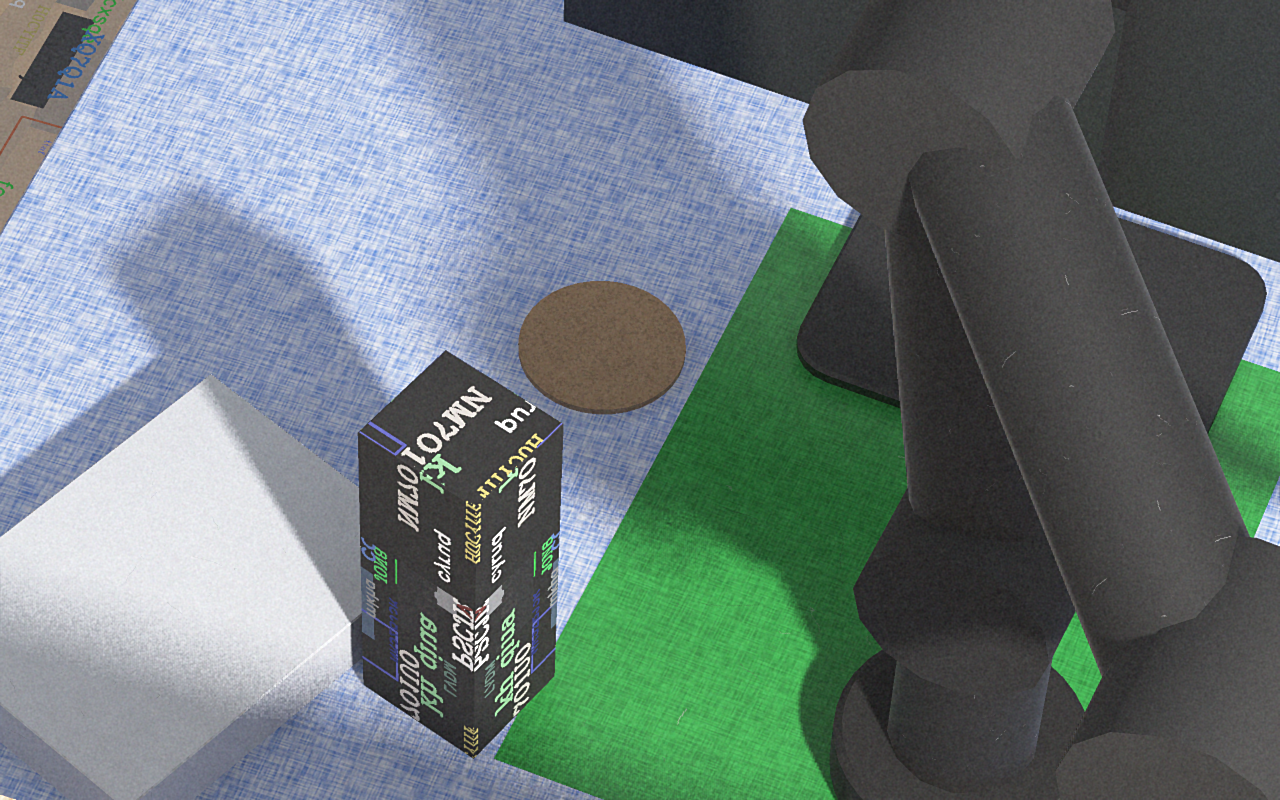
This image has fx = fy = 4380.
Distance, the box at <459, 551> to the coaster at <601, 347>? -> It comes to 1.0 feet.
Can you tell how far the coaster at <601, 347> is from the camera? -> Looks like 7.6 feet.
So which is further, the point at <482, 427> or the point at <520, 158>? -> The point at <520, 158> is the more distant one.
The box at <459, 551>: how much farther than the point at <1059, 449>? -> That's about 1.1 feet.
Could you estimate how far the point at <11, 576> is from the camera? -> I'd say 7.1 feet.
What's the distance between the point at <520, 158> and the point at <1059, 449>? -> That's roughly 2.5 feet.
